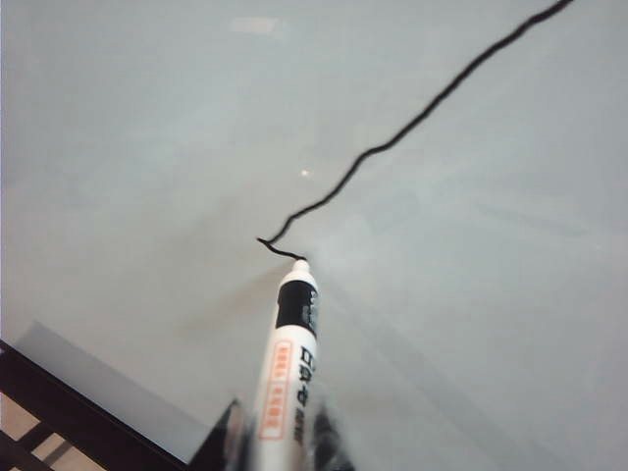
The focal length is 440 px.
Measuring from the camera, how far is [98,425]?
0.418m

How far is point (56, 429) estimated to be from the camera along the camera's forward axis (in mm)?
412

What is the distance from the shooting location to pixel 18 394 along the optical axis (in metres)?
0.442

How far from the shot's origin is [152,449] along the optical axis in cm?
40.0

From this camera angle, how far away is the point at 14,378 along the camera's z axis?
0.459 meters

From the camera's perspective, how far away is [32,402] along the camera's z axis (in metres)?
0.435
